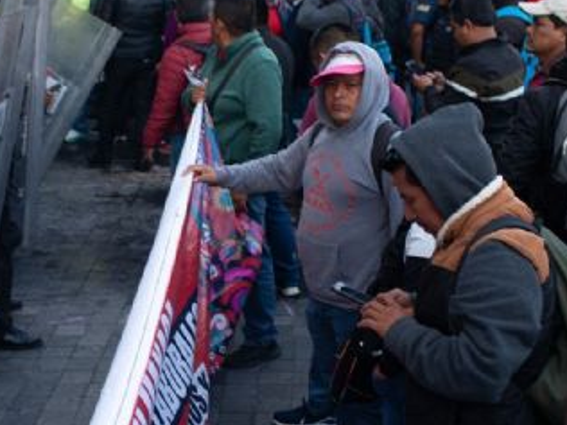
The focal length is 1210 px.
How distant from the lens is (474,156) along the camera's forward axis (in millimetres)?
3014

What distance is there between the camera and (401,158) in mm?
3075

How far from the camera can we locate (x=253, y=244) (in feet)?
18.5

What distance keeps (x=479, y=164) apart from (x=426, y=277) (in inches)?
12.1

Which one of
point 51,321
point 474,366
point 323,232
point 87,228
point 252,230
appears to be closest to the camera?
point 474,366

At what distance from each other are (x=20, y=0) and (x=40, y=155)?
3.03 feet

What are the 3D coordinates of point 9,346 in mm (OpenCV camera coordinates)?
(-1497, 737, 6518)

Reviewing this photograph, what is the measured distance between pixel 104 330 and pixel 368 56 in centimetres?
305

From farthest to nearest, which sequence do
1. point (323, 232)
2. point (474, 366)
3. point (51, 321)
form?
point (51, 321) > point (323, 232) > point (474, 366)

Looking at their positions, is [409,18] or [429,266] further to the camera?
[409,18]

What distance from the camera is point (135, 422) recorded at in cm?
264

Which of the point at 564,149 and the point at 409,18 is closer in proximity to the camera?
the point at 564,149

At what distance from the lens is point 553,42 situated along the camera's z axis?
5.74m

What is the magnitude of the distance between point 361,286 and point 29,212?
2.80 meters

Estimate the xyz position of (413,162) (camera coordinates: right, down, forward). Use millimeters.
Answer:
(316, -122, 3022)

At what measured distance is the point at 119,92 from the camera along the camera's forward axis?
10.5 metres

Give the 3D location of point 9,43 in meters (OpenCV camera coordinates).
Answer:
(-1.41, -0.87, 6.20)

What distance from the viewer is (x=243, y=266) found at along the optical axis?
5.47 metres

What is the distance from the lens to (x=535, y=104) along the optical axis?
4.79 m

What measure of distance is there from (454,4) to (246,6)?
3.49 feet

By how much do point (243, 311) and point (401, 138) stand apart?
315 centimetres

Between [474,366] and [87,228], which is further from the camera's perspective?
[87,228]

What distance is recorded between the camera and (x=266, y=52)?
6026 millimetres
